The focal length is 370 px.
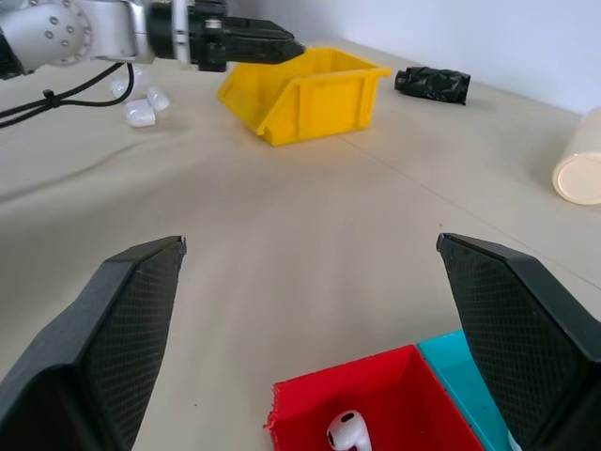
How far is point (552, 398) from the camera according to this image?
6.1 cm

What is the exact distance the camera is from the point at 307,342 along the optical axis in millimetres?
230

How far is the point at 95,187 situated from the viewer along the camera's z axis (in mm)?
347

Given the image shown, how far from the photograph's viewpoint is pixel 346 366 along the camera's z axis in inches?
7.01

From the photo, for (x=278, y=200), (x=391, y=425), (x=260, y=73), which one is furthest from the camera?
(x=260, y=73)

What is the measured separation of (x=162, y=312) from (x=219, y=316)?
16.0 centimetres

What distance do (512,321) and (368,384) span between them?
0.142m

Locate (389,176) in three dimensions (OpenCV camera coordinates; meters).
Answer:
(0.102, -0.053, 0.405)

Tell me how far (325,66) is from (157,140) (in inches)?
10.56

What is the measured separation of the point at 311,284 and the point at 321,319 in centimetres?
3.1

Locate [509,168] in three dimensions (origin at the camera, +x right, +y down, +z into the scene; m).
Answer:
(0.257, -0.068, 0.441)

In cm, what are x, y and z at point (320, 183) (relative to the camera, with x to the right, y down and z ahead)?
(2.6, -4.2, 38.0)

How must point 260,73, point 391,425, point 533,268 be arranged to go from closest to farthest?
point 533,268
point 391,425
point 260,73

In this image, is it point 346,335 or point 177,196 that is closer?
point 346,335

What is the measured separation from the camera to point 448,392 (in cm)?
17.2

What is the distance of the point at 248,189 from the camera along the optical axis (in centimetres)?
36.2

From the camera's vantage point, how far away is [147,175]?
37.0cm

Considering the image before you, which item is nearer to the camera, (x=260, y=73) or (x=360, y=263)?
(x=360, y=263)

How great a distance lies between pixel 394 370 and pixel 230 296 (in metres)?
0.116

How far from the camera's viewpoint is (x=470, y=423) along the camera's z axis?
0.540 ft

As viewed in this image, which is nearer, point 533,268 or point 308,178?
point 533,268

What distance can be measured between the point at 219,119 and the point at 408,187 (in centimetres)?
26.2

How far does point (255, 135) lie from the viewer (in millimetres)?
457
